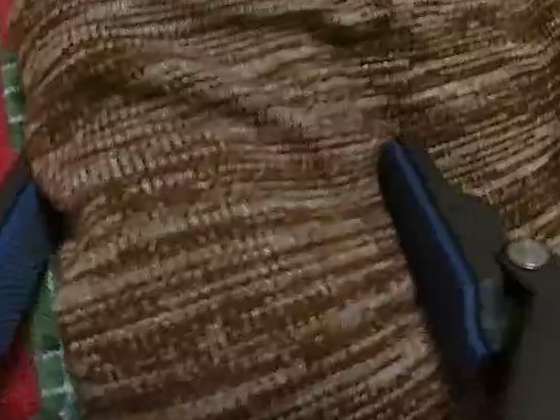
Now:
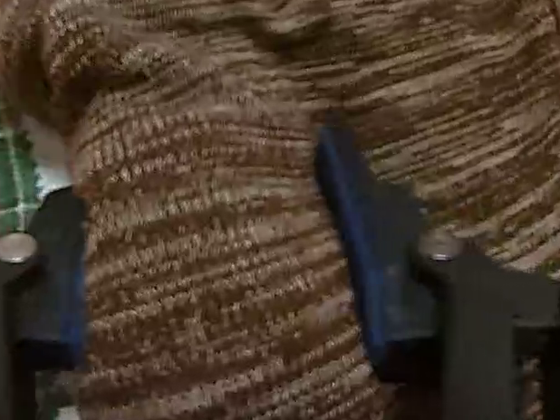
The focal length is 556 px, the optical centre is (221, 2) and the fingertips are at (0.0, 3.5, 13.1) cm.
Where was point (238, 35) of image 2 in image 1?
[298, 27]
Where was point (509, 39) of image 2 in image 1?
[541, 48]
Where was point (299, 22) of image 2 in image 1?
[363, 15]
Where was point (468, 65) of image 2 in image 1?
[509, 71]
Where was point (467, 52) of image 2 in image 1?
[507, 57]
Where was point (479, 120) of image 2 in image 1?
[519, 126]
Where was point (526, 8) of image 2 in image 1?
[557, 18]
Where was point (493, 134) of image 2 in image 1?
[528, 140]
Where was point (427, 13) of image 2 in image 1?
[473, 17]
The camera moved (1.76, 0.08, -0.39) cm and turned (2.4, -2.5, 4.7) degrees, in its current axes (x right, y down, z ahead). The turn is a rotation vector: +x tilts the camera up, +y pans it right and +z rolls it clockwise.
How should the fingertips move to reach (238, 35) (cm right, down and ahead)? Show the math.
Match in image 1: (298, 27)
Lens distortion: small
Without the rotation = (298, 27) rotated by (-2.4, 2.5, -4.7) degrees = (326, 43)
Parallax in x = 326 - 238 = 88 px
Pixels from centre = 326 - 221 = 105 px
Depth = (focal length · move right - pixels from centre · move ahead) / parallax = (556 · 1.76 - 105 · (-0.39)) / 88 = (978.56 - (-40.95)) / 88 = 1019.51 / 88 = 11.6 cm
Right of the camera = (x - centre x) · depth / focal length = (238 - 221) · 11.6 / 556 = 0.4 cm
Down from the camera = (y - centre y) · depth / focal length = (35 - 2) · 11.6 / 556 = 0.7 cm
Offset = (right, down, depth) - fingertips = (0.4, 0.7, 11.6) - (0.0, 3.5, 13.1) = (0.4, -2.8, -1.5) cm
Would closing now pinch that exact spot? no
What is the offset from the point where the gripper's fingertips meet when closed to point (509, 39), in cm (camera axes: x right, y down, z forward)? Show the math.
Match in image 1: (541, 48)
Lens distortion: too large to triangulate
Estimated depth ≈ 12.8 cm
Right of the camera ≈ 7.4 cm
Down from the camera ≈ 0.9 cm
Offset = (right, down, depth) - fingertips = (7.4, 0.9, 12.8) - (0.0, 3.5, 13.1) = (7.4, -2.6, -0.3) cm
Would closing now pinch that exact spot? no
